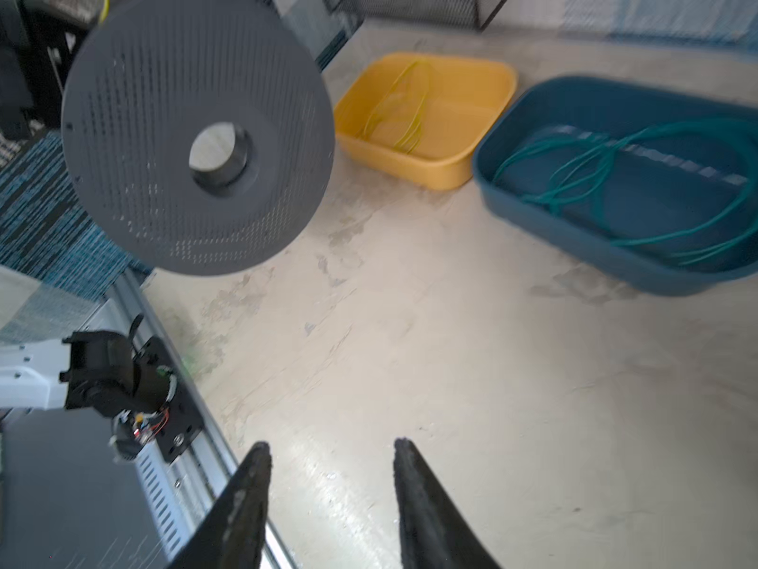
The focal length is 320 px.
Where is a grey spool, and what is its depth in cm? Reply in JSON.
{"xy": [181, 66], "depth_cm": 20.0}
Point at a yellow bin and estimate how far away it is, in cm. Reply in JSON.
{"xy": [420, 107], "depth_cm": 51.5}
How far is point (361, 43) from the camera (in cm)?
67.8
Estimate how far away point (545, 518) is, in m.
0.270
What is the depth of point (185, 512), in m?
0.403
